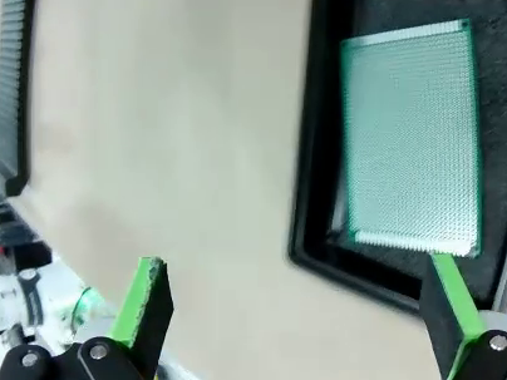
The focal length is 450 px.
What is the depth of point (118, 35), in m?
0.450
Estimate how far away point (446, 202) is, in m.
0.226
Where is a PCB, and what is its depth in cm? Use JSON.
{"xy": [413, 137], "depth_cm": 23.8}
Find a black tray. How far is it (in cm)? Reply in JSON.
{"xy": [309, 142], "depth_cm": 26.0}
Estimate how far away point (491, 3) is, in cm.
20.4
